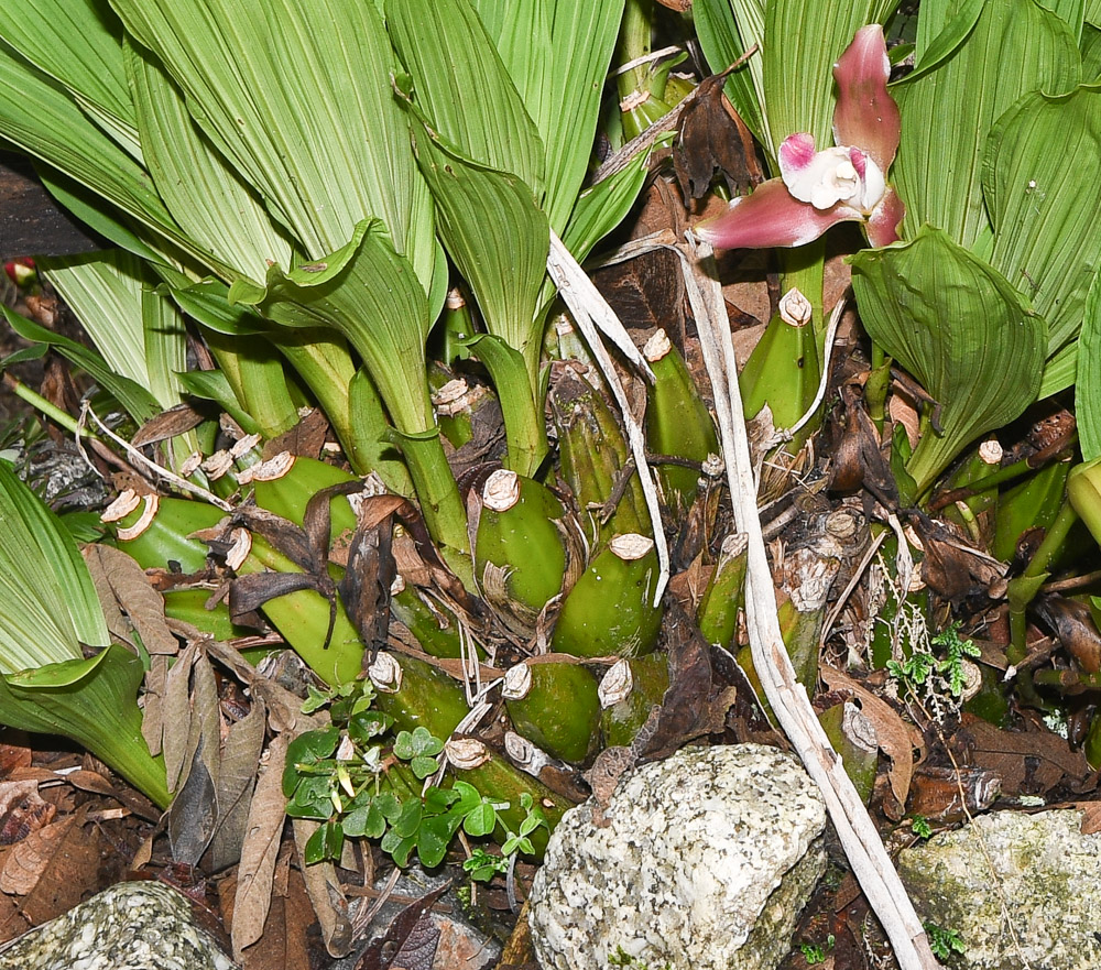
1. 5 centimeters wide hole, the pink sepal at (x=771, y=220) pass or not
Yes
2. Need depth of the white dried stem at (x=613, y=329) from the camera. Report lengths in cm. Tell me briefly.
I'd estimate 60.2 centimeters.
3. Where along the depth axis is the green pleated leaf at (x=491, y=237), counting from the camera (cm)? Tell me briefly.
Approximately 56.7 centimeters.
